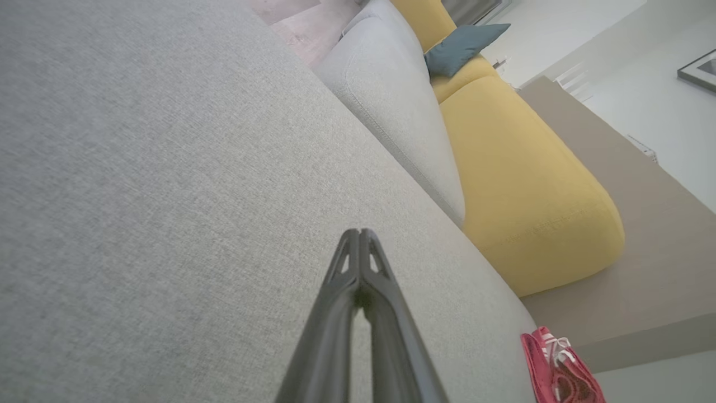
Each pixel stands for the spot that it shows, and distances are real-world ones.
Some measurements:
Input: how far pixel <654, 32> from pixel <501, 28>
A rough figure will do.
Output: 33 inches
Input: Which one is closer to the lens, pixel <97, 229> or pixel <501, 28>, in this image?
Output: pixel <97, 229>
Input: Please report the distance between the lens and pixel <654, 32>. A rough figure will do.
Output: 55 inches
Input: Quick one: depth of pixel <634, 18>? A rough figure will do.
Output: 54 inches
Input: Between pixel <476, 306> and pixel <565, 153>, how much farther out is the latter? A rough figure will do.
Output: 17 inches
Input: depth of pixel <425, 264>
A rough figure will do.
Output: 13 inches
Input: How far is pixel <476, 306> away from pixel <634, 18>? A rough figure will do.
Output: 81 inches
